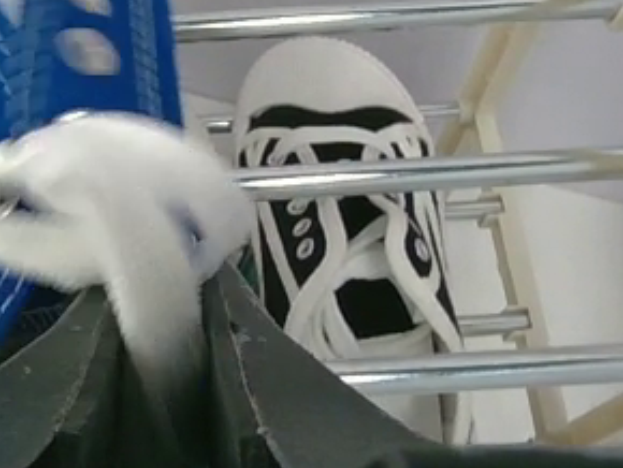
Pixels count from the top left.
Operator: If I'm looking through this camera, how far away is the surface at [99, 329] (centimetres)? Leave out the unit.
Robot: 10
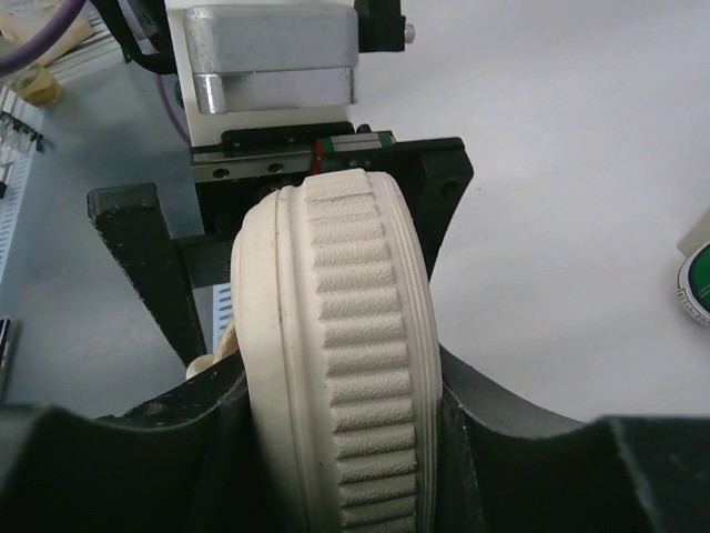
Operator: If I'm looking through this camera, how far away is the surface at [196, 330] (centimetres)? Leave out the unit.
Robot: 17
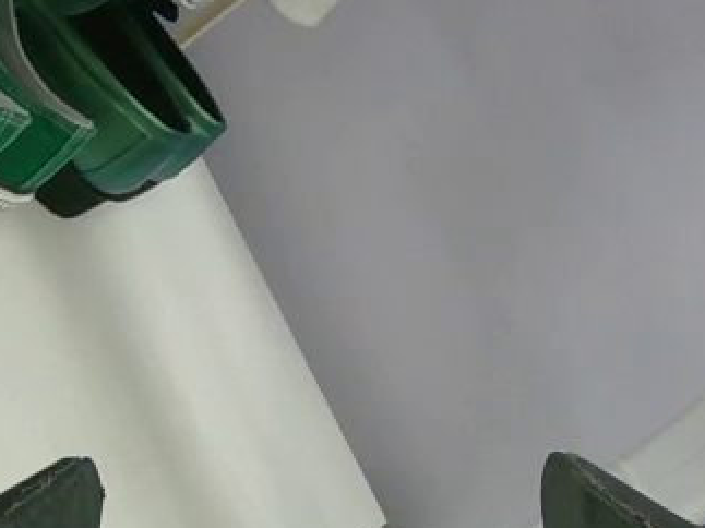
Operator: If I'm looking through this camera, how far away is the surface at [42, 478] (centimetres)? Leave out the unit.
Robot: 12
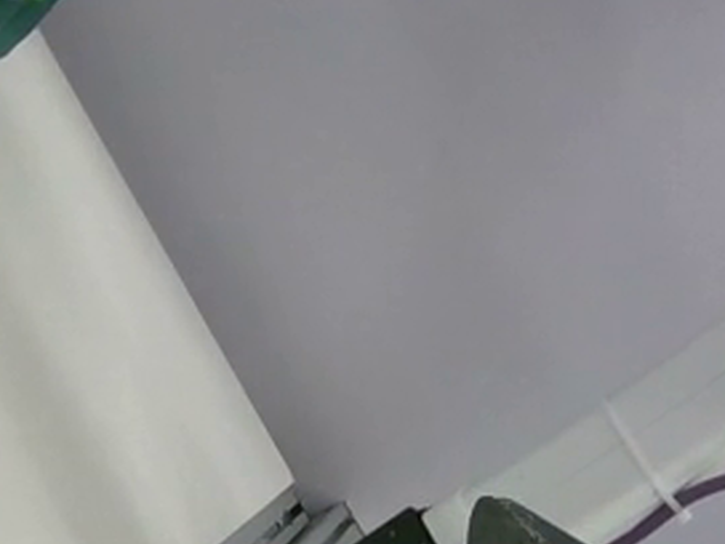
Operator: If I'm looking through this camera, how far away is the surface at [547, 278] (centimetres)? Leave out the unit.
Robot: 82
